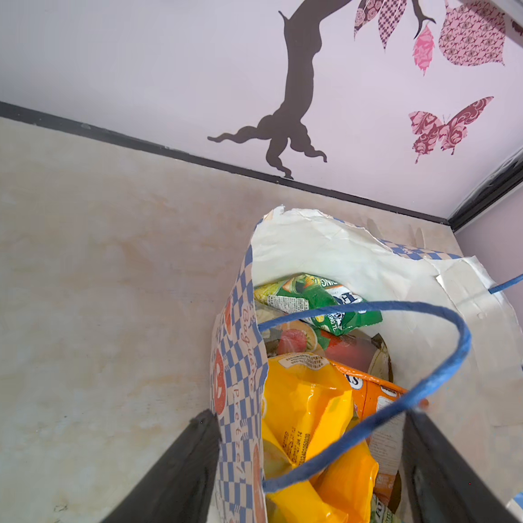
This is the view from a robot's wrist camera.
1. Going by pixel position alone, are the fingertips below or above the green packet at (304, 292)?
below
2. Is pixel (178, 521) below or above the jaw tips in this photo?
below
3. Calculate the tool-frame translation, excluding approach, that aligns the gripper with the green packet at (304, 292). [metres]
left by 0.002 metres and down by 0.105 metres
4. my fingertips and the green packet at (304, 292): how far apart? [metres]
0.259 metres
